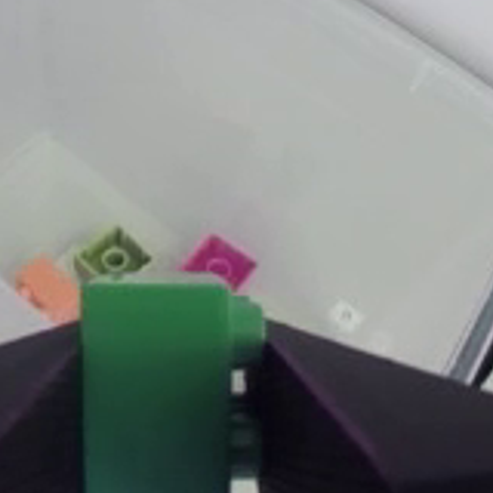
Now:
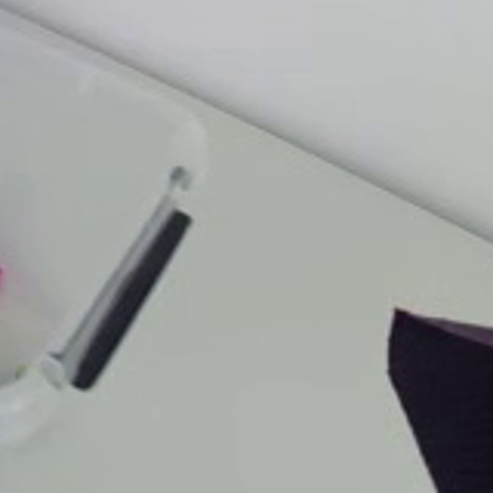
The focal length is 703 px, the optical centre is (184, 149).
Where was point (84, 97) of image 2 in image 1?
[414, 93]
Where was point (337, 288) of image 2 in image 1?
out of view
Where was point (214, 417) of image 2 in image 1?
hidden
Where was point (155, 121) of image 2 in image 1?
out of view
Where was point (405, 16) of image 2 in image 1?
out of view
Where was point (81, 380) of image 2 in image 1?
hidden
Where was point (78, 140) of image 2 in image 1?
[394, 141]
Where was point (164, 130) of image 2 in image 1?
out of view
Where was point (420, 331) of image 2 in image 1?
on the gripper
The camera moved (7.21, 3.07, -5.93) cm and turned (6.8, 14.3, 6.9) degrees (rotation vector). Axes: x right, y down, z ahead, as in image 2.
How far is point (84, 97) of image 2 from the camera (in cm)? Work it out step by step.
Same point in image 1: (414, 93)
Lens distortion: too large to triangulate
Estimated depth ~ 35.1 cm
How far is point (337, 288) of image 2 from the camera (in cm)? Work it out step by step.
Same point in image 1: out of view, so can't triangulate
Estimated depth ~ 51.5 cm
